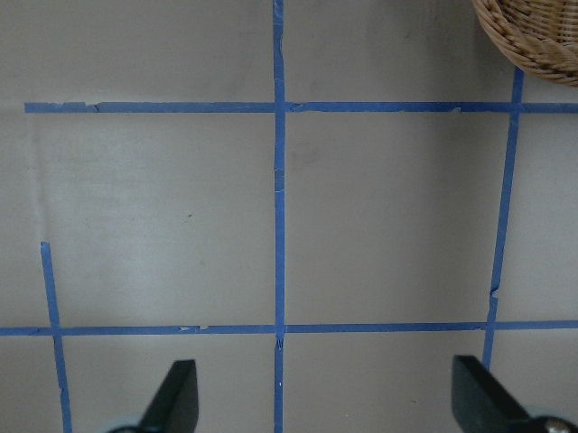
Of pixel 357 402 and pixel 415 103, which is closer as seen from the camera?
pixel 415 103

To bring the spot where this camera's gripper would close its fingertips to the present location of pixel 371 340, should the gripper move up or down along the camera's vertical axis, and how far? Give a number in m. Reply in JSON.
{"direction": "down", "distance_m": 0.082}

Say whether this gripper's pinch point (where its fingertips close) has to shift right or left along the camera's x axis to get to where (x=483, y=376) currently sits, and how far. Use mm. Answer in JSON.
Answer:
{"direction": "right", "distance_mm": 46}

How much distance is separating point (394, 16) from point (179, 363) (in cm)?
37.5

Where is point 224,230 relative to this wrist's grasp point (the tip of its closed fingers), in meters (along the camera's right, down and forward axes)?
(-0.081, -0.043, 0.279)

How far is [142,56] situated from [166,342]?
11.80 inches

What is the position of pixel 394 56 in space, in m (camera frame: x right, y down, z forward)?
(0.100, -0.155, 0.405)

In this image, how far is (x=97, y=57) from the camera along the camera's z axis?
1.308 ft

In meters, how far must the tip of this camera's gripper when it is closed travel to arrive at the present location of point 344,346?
0.328

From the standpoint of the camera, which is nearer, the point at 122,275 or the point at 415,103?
the point at 415,103

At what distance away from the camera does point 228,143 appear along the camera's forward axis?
41.9cm

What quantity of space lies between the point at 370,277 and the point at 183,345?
0.220m

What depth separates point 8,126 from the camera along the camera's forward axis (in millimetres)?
411

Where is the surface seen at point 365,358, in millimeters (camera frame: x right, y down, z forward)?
(84, 161, 476)

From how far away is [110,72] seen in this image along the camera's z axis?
1.318 ft

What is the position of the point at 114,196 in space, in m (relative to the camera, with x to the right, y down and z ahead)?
(-0.180, -0.021, 0.428)

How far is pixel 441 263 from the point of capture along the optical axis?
1.486 feet

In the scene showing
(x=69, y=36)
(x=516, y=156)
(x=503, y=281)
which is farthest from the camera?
(x=503, y=281)

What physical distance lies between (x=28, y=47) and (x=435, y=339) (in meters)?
0.515

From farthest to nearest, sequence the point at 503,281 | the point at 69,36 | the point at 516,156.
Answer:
the point at 503,281 > the point at 516,156 > the point at 69,36

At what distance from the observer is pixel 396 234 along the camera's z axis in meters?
0.444

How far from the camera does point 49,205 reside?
42.9cm

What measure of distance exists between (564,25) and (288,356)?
0.434 m

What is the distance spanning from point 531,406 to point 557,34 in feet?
1.354

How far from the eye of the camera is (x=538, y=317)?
47.0 cm

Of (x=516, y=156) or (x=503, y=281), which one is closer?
(x=516, y=156)

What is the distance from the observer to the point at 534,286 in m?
0.462
